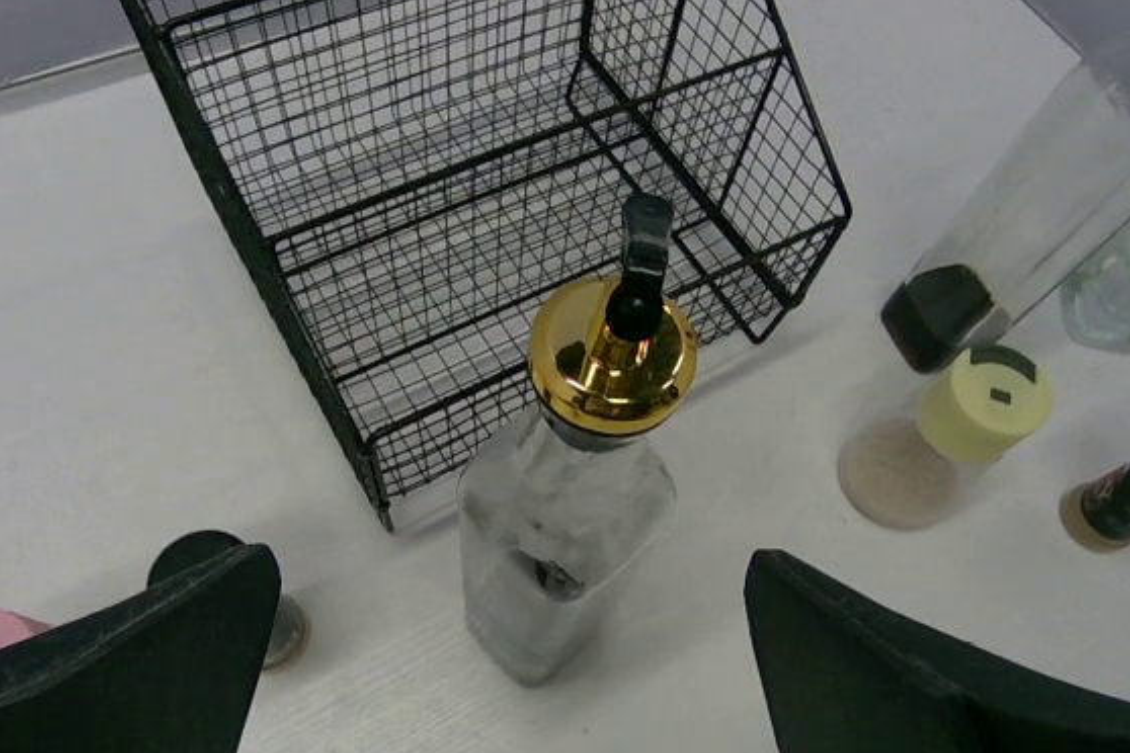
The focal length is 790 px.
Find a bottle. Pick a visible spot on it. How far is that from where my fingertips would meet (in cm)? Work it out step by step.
Where the fingertips would meet: pixel (511, 564), depth ~ 14.9 cm
Bottle: pixel (1108, 138), depth ~ 32.1 cm
Ahead = object depth - fingertip depth = 32.1 - 14.9 = 17.2 cm
Right of the fingertips ~ 23.9 cm
Down from the fingertips ~ -15.5 cm
Distance = sqrt(ahead**2 + right**2 + down**2) = sqrt(17.2**2 + 23.9**2 + (-15.5)**2) = 33.3 cm
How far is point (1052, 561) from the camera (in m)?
0.43
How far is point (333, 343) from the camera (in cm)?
45.0
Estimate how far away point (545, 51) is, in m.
0.55
